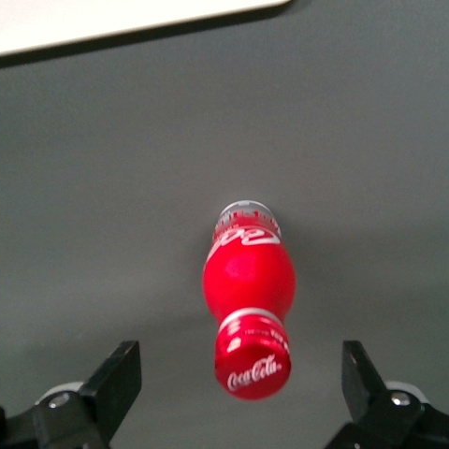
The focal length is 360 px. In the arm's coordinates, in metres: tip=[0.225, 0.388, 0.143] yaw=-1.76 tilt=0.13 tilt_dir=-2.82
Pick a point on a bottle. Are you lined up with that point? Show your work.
Bottle: at (249, 296)
Where the gripper would land: (236, 348)
Offset right in the image ≈ 0.007 m
Offset up in the image ≈ 0.013 m
Image right, in the arm's axes = (cos(yaw), sin(yaw)) = (cos(-1.76), sin(-1.76)) = (-0.188, -0.982)
Image up, in the arm's axes = (-sin(yaw), cos(yaw)) = (0.982, -0.188)
Move = offset right × image right + offset up × image up = 0.007 × (-0.188, -0.982) + 0.013 × (0.982, -0.188) = (0.011, -0.009) m
Target = tip + move = (0.225, 0.388) + (0.011, -0.009) = (0.236, 0.379) m
Length of the move = √(0.011² + (-0.009)²) = 0.014 m
Lined up (within 0.02 m)? 0.014 < 0.02, so yes
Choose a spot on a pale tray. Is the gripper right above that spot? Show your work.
Pale tray: at (96, 23)
Where the gripper would land: (236, 348)
Offset right in the image ≈ -0.095 m
Offset up in the image ≈ 0.169 m
Image right, in the arm's axes = (cos(yaw), sin(yaw)) = (cos(-1.76), sin(-1.76)) = (-0.188, -0.982)
Image up, in the arm's axes = (-sin(yaw), cos(yaw)) = (0.982, -0.188)
Move = offset right × image right + offset up × image up = -0.095 × (-0.188, -0.982) + 0.169 × (0.982, -0.188) = (0.184, 0.062) m
Target = tip + move = (0.225, 0.388) + (0.184, 0.062) = (0.409, 0.450) m
Length of the move = √(0.184² + 0.062²) = 0.194 m
Lined up (within 0.02 m)? 0.194 ≥ 0.02, so no
